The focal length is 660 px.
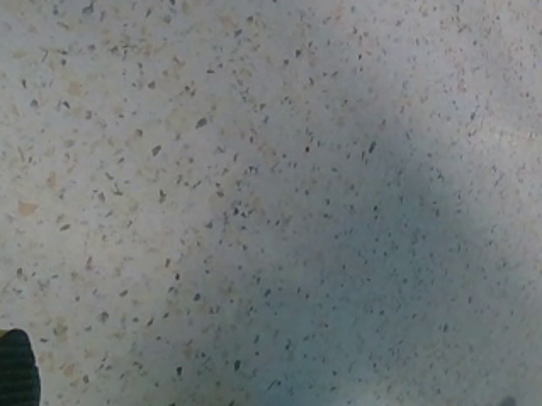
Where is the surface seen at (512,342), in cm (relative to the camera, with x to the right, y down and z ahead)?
(16.0, 9.1, 44.2)

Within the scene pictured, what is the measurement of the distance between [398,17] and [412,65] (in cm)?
2.4

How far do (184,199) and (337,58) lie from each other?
3.35 inches

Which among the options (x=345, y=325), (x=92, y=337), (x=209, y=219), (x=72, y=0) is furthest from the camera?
(x=345, y=325)

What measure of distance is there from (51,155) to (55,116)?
0.036ft

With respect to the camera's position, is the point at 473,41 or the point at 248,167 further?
the point at 473,41

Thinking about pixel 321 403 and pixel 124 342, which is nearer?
pixel 124 342

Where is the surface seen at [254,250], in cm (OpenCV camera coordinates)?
(-0.6, 1.7, 25.1)

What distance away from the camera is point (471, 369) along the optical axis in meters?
0.406

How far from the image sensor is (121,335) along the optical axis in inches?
8.61

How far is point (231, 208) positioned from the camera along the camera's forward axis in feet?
0.781

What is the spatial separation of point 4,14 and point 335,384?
216 millimetres

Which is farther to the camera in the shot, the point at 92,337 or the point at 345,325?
the point at 345,325

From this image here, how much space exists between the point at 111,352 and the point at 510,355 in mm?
313

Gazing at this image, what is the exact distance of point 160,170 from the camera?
8.36 inches

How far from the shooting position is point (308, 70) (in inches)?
9.75

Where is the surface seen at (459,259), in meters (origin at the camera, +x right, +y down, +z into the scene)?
(0.104, 0.030, 0.365)

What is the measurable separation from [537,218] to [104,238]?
0.317 meters

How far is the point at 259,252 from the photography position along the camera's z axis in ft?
0.831

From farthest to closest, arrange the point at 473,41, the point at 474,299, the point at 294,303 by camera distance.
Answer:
the point at 474,299 > the point at 473,41 > the point at 294,303

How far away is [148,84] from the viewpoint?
0.201 metres

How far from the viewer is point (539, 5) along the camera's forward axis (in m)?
0.366

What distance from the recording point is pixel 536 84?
385 mm
